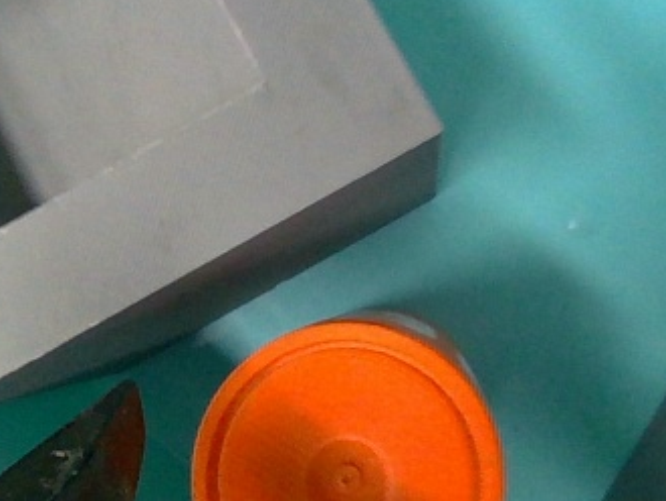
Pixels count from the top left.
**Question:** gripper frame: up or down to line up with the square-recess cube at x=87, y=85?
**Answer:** up

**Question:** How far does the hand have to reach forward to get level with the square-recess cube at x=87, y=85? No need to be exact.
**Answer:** 5 centimetres

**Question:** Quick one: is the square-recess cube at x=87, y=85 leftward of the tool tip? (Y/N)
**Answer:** Y

